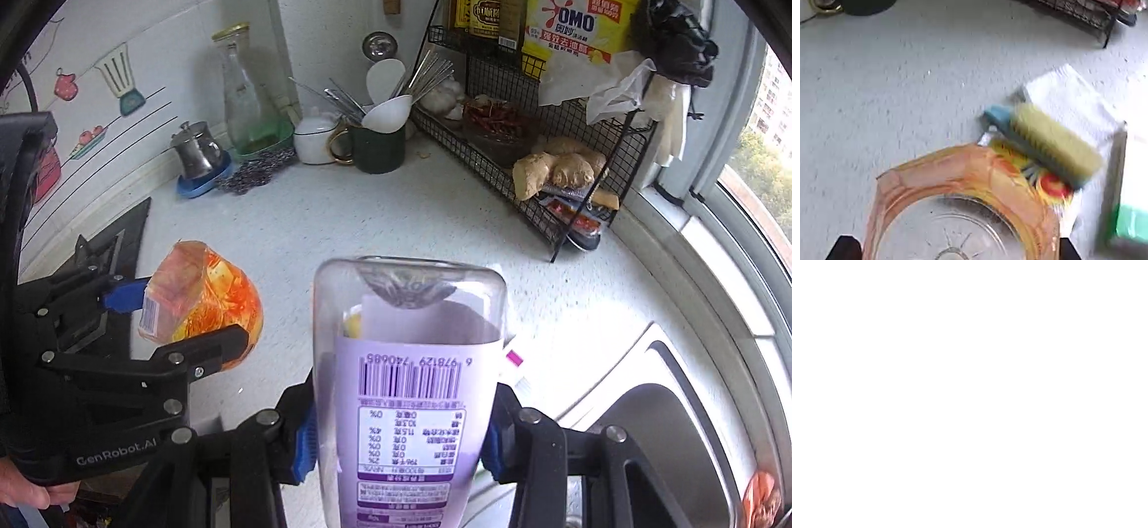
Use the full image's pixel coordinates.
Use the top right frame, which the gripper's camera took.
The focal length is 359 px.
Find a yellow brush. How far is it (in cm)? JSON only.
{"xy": [1048, 139], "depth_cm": 27.0}
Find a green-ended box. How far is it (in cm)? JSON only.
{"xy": [1141, 212], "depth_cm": 23.8}
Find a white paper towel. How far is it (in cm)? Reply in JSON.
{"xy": [1068, 96], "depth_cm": 32.0}
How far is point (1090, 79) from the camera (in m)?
0.345
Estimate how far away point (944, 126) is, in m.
0.312
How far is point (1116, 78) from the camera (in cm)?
34.6
